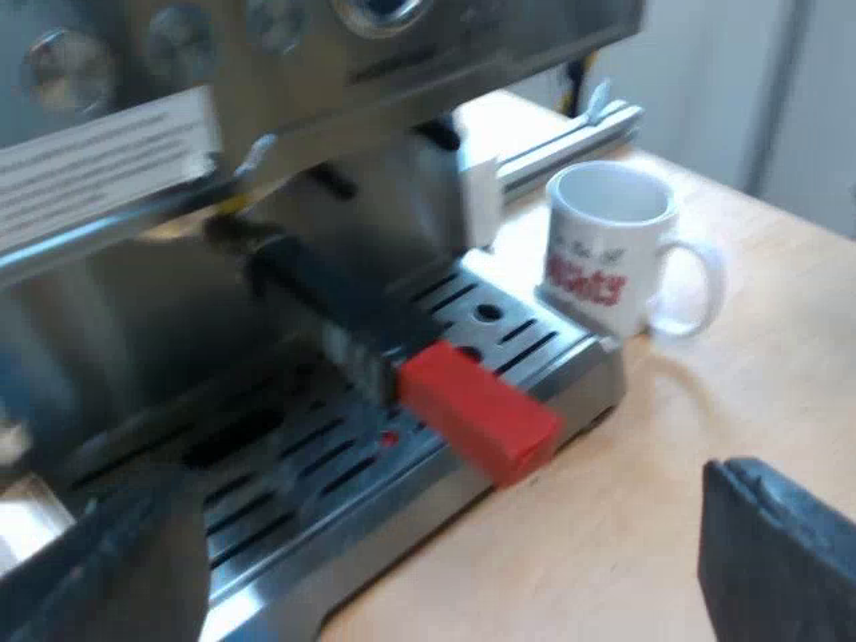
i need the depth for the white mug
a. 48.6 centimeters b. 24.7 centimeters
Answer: a
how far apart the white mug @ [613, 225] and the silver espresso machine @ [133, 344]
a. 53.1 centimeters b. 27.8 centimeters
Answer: b
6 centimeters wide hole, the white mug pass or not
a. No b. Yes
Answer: a
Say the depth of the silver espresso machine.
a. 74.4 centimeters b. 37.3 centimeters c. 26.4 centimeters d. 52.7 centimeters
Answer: b
